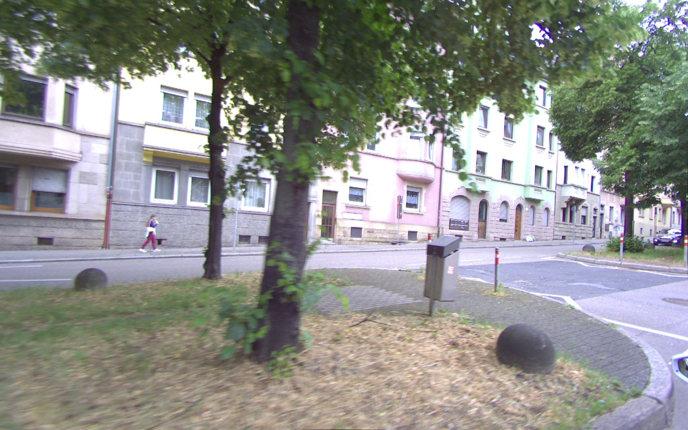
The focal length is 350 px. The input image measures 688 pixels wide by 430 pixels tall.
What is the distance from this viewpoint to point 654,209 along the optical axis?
49.4 meters

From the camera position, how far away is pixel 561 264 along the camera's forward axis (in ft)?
37.8

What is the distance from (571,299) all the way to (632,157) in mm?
11779

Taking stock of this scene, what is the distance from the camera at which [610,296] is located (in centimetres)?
692

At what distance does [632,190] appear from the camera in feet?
50.6

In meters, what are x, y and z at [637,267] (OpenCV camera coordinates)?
(9.23, 1.52, 11.19)

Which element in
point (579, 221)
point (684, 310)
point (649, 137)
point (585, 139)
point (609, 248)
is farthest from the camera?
point (579, 221)

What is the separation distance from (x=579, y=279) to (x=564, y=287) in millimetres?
1419

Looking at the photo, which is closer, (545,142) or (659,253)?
(659,253)

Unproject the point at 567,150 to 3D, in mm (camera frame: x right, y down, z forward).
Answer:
(12276, -3580, 19653)

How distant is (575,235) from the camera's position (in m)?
34.4

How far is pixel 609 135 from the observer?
16420 millimetres

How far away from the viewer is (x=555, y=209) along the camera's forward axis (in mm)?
32067

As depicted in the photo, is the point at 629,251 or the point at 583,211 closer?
the point at 629,251

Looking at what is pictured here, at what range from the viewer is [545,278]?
8.86 m

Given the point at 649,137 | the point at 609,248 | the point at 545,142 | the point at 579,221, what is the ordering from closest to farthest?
1. the point at 649,137
2. the point at 609,248
3. the point at 545,142
4. the point at 579,221

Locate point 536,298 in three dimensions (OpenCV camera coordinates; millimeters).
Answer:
(3546, 1450, 6579)

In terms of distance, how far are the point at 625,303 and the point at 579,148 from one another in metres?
15.2

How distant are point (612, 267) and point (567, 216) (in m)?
26.2

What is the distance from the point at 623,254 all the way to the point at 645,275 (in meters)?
5.43

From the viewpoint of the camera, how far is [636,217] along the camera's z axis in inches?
1744

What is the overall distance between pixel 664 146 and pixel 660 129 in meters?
1.28

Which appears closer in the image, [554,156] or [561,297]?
[561,297]
